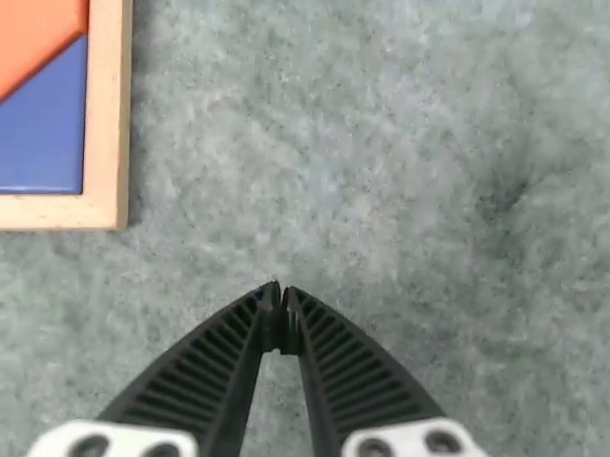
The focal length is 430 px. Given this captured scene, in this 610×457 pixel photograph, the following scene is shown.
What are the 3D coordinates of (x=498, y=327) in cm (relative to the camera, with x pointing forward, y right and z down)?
(13.8, 5.9, 3.2)

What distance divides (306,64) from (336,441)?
11.1cm

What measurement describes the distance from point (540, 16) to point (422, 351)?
121 mm

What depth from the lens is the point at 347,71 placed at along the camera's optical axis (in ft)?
0.460

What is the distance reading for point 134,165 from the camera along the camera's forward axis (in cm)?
13.2

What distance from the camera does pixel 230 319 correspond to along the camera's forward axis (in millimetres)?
110

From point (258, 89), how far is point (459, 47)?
0.227 ft

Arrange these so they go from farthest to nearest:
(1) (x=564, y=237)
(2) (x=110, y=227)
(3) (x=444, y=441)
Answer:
1. (1) (x=564, y=237)
2. (2) (x=110, y=227)
3. (3) (x=444, y=441)

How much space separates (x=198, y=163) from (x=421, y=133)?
72mm

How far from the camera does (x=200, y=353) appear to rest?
0.096 metres

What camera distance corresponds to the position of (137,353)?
0.418 feet

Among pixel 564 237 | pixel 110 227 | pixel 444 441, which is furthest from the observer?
pixel 564 237

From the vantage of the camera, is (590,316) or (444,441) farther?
(590,316)

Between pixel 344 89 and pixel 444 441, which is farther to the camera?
pixel 344 89

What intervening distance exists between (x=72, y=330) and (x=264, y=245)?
2.39 inches

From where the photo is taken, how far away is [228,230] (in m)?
0.132

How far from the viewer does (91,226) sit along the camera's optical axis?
0.121m

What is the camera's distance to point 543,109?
0.480 feet

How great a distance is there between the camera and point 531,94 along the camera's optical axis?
0.480ft

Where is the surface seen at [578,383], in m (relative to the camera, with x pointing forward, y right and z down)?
(0.140, 0.086, 0.050)

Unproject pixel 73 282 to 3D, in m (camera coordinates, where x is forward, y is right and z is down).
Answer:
(0.127, -0.071, 0.016)

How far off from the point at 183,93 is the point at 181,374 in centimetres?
8.7

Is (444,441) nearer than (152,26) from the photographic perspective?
Yes
